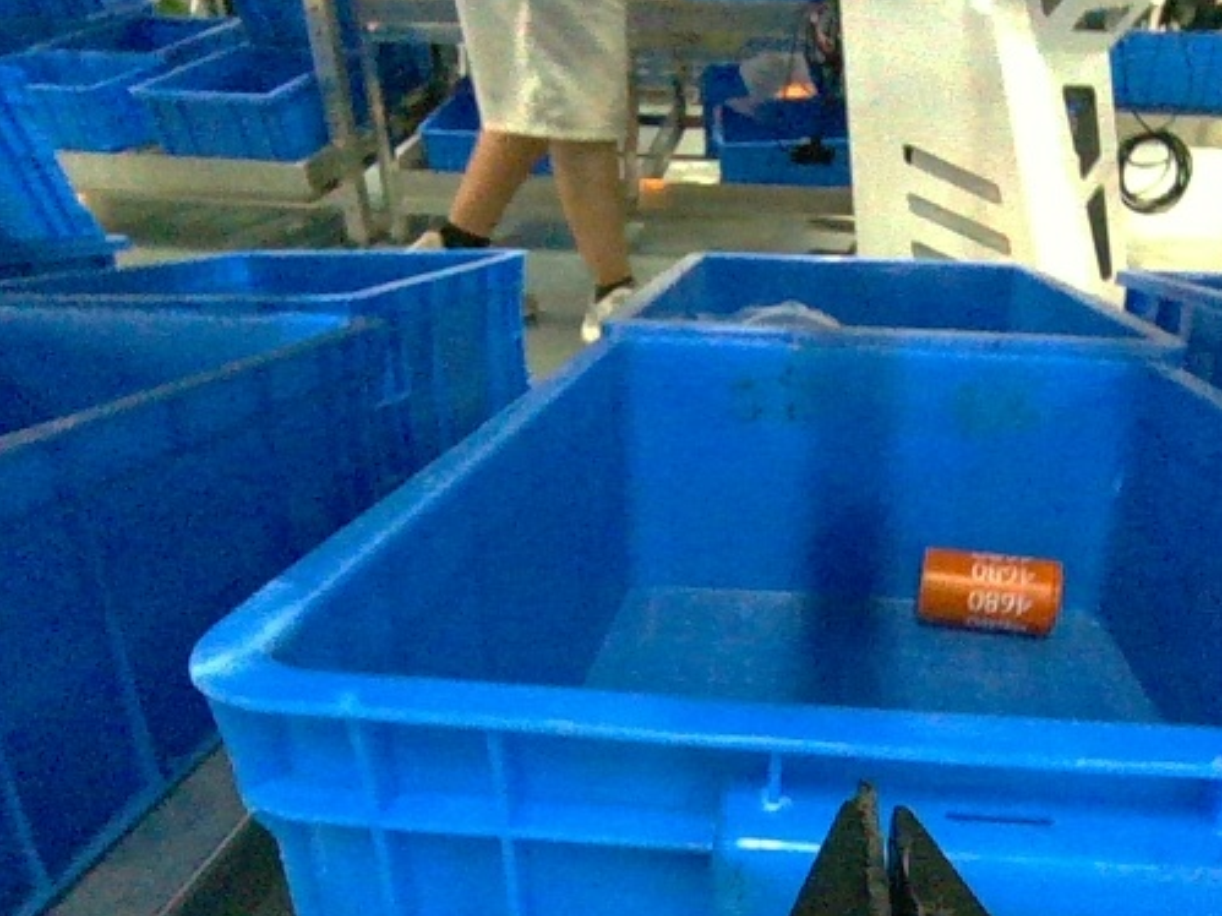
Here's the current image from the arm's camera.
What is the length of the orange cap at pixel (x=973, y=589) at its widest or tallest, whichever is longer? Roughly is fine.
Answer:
3 inches
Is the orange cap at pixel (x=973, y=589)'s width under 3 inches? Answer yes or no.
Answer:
yes
